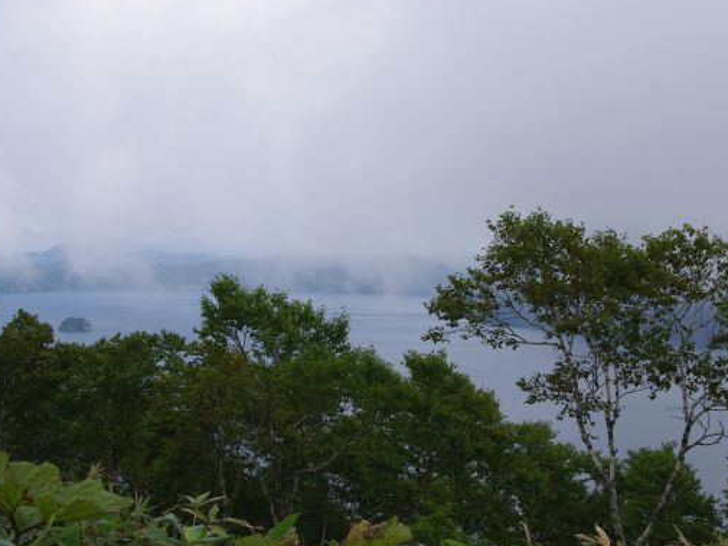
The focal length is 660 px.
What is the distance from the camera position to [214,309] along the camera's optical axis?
95.6ft

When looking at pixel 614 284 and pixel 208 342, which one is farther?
pixel 208 342

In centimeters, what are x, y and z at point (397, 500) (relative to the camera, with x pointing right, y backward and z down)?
(114, -2322, 793)

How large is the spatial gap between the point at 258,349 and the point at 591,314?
15.7 metres

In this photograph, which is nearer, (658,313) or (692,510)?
(658,313)

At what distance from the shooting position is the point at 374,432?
22768 mm

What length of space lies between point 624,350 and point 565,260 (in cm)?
256

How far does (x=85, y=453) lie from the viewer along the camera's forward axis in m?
25.7

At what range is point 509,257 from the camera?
54.6 ft

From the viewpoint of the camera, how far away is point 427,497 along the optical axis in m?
21.5

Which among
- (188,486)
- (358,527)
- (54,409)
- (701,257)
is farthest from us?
(54,409)

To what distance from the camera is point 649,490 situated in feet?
77.4

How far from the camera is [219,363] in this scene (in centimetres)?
2119

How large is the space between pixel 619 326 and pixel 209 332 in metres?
18.1

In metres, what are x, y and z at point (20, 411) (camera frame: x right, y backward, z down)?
(-15.39, -28.96, 6.22)

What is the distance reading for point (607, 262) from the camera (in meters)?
15.8

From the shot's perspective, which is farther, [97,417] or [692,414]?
[97,417]

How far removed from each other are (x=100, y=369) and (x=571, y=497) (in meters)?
17.8

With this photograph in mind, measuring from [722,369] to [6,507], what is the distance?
17048 millimetres

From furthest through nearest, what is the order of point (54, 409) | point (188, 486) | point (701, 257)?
point (54, 409), point (188, 486), point (701, 257)

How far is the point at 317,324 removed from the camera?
29620mm

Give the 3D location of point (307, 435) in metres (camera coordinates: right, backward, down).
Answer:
(-1.90, -22.20, 5.47)

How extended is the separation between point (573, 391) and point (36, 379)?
860 inches
